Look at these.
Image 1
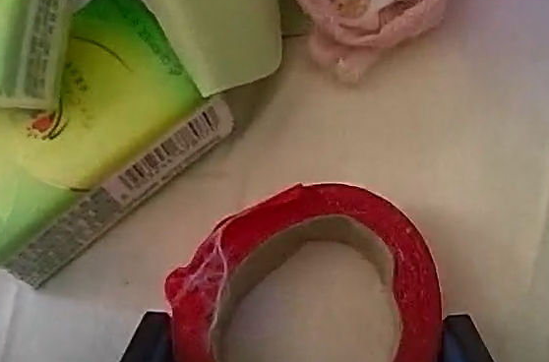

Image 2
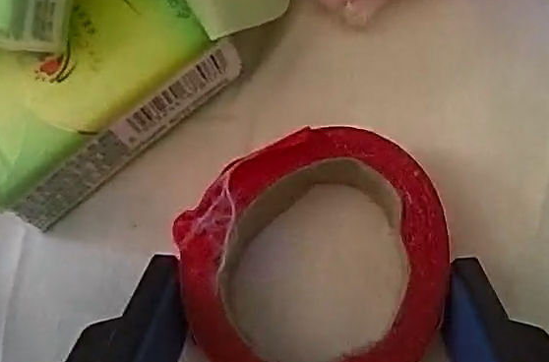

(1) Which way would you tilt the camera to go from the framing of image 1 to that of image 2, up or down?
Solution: down
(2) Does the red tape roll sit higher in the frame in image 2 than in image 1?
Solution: yes
